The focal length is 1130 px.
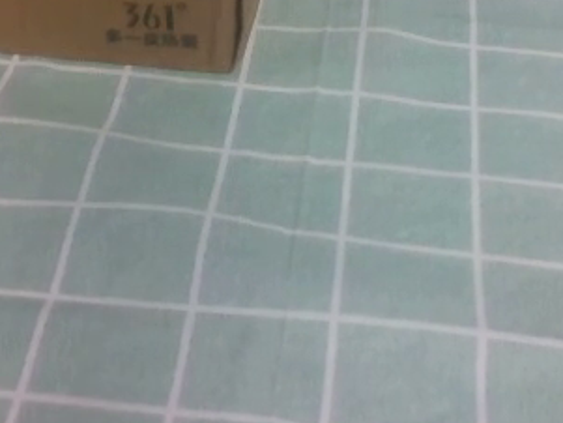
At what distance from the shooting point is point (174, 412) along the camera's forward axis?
13.52 inches

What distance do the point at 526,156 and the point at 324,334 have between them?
115 millimetres

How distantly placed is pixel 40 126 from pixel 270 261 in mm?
112

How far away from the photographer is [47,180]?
410mm

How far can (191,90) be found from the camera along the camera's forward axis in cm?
44.6

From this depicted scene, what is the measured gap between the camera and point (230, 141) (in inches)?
16.84

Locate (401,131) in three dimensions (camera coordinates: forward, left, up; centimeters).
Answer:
(43.3, -4.6, 3.0)

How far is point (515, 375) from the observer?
0.356 meters

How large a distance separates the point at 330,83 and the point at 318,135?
3.2 centimetres

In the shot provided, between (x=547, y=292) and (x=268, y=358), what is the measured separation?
0.316 ft

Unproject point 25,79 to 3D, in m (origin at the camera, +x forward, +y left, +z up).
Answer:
(0.448, 0.102, 0.052)

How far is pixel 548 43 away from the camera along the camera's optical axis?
471mm

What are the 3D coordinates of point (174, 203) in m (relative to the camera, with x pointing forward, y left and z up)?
(0.403, 0.038, 0.003)

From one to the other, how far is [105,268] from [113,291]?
11 millimetres

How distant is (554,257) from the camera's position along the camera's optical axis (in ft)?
1.280

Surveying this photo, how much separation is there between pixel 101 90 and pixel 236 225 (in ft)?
0.295

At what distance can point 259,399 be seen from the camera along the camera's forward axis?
1.141ft

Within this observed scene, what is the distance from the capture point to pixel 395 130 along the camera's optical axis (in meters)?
0.434
